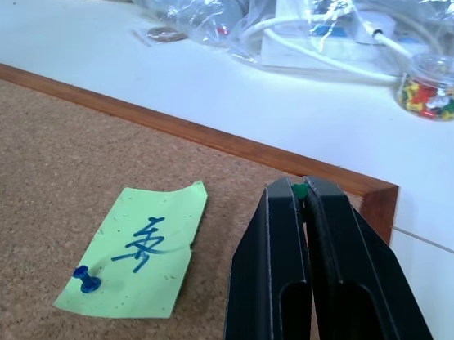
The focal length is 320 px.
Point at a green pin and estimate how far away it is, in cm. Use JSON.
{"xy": [299, 190], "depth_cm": 8.8}
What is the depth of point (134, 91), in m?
0.287
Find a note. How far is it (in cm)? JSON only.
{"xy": [138, 252], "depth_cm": 14.9}
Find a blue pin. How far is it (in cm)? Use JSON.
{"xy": [83, 280], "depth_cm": 13.1}
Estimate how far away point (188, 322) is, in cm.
12.6
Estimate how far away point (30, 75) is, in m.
0.270
